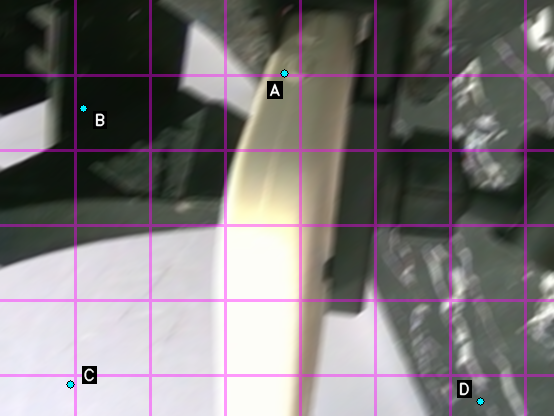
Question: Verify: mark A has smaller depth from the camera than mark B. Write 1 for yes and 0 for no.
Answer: 1

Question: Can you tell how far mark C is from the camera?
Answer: 26 inches.

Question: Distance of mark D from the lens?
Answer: 26 inches.

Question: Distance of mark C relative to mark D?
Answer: 14 inches.

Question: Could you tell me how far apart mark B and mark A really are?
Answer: 4 inches.

